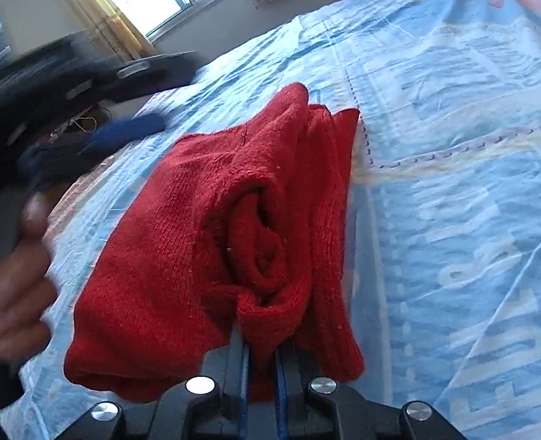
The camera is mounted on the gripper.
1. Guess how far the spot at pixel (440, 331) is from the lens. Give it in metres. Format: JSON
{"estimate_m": 0.112}
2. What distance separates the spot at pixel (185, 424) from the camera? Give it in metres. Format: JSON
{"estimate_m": 0.057}
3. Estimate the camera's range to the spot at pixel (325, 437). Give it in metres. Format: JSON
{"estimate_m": 0.062}
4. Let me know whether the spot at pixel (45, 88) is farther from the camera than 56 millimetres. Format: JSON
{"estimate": true}
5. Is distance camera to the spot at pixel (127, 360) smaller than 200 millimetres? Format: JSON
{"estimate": true}
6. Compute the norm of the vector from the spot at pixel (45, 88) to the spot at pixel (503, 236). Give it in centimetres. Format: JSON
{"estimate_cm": 20.6}
